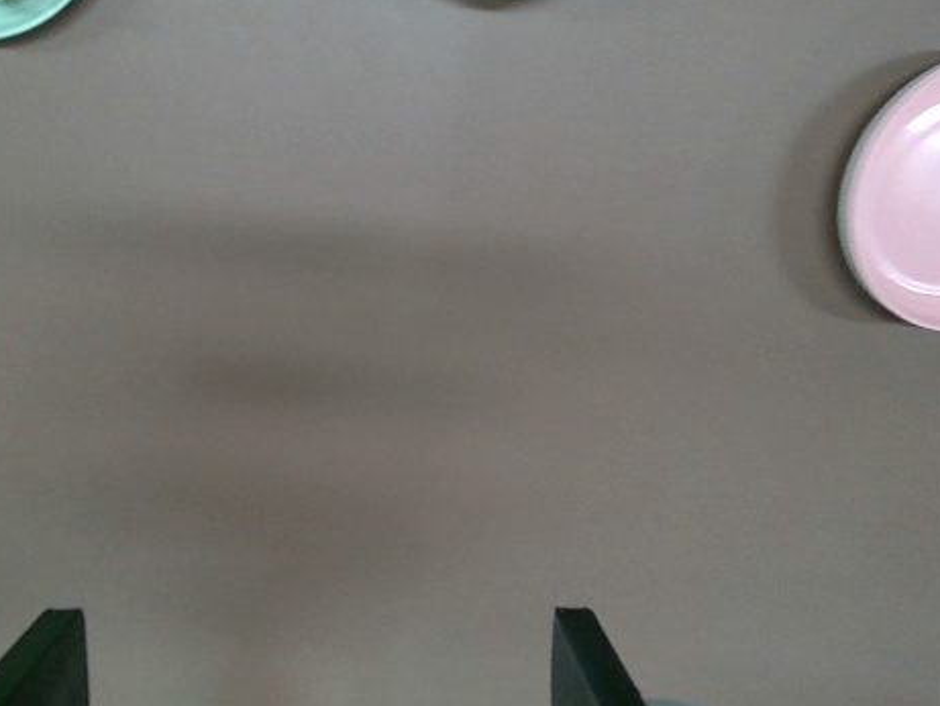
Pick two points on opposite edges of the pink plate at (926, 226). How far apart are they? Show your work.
Actual span ~ 18.7 cm
Endpoints: (926, 72), (926, 327)
Apparent span = 327 - 72 = 255 px
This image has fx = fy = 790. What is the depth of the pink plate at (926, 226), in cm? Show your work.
Depth = focal length * actual span / apparent span = 790 * 18.7 / 255 = 57.9 cm
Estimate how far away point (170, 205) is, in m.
0.563
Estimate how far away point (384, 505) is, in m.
0.639
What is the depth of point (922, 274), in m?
0.586
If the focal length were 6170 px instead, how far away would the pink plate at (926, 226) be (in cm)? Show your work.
Depth = focal length * actual span / apparent span = 6170 * 18.7 / 255 = 452.5 cm
